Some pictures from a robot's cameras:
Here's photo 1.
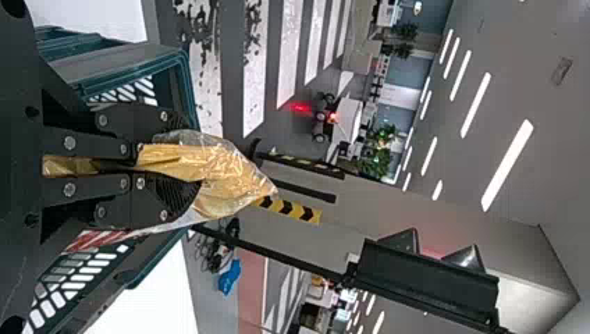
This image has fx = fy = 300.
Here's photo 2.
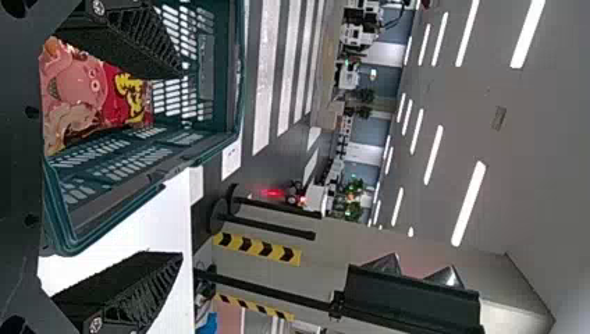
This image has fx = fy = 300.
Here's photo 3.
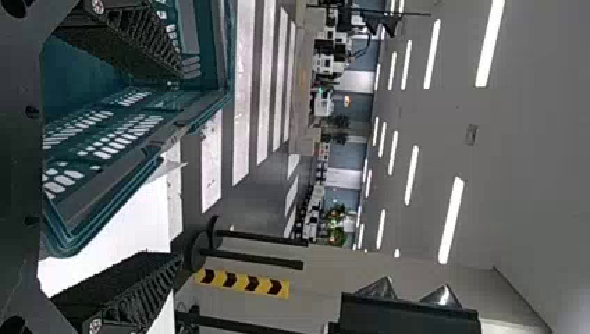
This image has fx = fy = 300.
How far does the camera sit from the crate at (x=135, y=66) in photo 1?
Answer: Approx. 0.22 m.
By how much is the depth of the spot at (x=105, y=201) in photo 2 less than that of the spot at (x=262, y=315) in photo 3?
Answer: 2.24 m.
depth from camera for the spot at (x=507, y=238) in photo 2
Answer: Approx. 2.96 m.
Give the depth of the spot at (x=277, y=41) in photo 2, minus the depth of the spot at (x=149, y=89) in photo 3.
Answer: 3.02 m.
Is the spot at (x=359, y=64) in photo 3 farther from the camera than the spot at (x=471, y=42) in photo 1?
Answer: Yes.
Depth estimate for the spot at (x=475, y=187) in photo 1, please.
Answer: Approx. 4.58 m.
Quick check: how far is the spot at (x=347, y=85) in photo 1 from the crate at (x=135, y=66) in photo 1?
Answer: Approx. 7.93 m.
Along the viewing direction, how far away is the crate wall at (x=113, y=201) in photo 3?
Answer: Approx. 0.21 m.
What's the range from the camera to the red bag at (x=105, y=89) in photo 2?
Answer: Approx. 0.32 m.
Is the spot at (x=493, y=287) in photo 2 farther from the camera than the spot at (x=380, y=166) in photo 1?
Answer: No.
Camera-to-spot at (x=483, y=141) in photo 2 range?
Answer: Approx. 3.91 m.
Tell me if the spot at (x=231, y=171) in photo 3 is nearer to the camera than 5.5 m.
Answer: Yes.
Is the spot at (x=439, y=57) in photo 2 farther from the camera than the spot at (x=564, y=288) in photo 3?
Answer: Yes.
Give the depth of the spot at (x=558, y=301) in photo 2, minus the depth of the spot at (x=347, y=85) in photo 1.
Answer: -5.59 m.
